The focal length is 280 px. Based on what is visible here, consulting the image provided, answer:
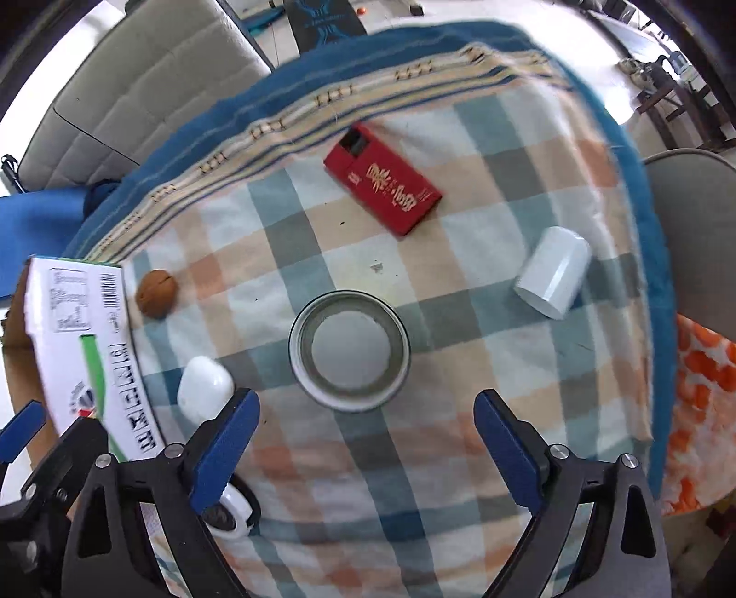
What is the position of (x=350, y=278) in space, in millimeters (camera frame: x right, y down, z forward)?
(-9, -20, 161)

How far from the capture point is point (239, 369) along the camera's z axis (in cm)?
17.8

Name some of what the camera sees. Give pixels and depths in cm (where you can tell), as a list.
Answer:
- red pack (384,186): 14.6 cm
- orange cloth (699,414)
- grey chair (690,239)
- white cap (554,278): 11.8 cm
- gold-rimmed tin (348,355): 15.3 cm

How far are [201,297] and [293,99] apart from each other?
0.500ft

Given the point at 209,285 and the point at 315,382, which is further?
the point at 209,285

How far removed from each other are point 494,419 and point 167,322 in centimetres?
22.9

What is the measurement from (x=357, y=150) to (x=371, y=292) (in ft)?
0.276

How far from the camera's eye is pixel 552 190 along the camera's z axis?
0.411ft

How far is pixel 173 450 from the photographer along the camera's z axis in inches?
2.47

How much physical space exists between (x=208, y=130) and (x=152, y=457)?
0.275m

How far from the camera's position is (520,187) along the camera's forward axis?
0.131 m

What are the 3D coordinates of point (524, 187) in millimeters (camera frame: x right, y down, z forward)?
(89, -71, 131)

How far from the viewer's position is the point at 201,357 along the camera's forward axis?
0.177m

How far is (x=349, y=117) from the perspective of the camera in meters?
0.142

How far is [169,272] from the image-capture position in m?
0.183

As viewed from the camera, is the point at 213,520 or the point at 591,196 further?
the point at 213,520

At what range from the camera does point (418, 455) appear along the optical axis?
0.162 meters
